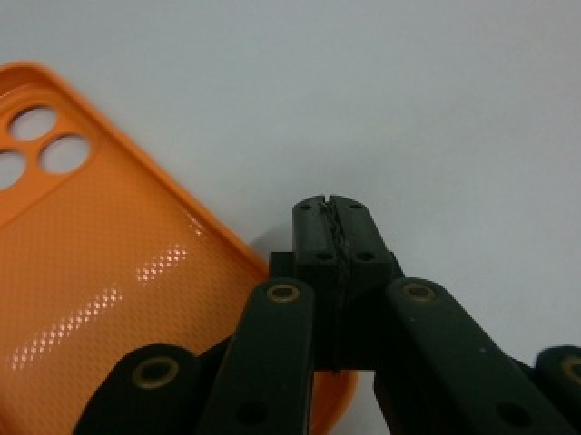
Question: Would you say pixel (393, 120) lies more than 20 cm from where the camera is?
Answer: no

Question: From where this photo was taken, how far away is pixel (362, 64)? Round it.
Answer: 15 cm

Question: What depth would a depth sensor at the camera report for pixel (543, 120)? Round it.
Answer: 14 cm

Question: Is it pixel (59, 82) or pixel (256, 33) that's closer to the camera?
Answer: pixel (59, 82)

Question: Which of the two, pixel (106, 53) or pixel (262, 162), is further from the camera?
Answer: pixel (106, 53)

Question: How long would a straight line from pixel (543, 120) to pixel (393, 120) be? Round it.
Answer: 6 cm

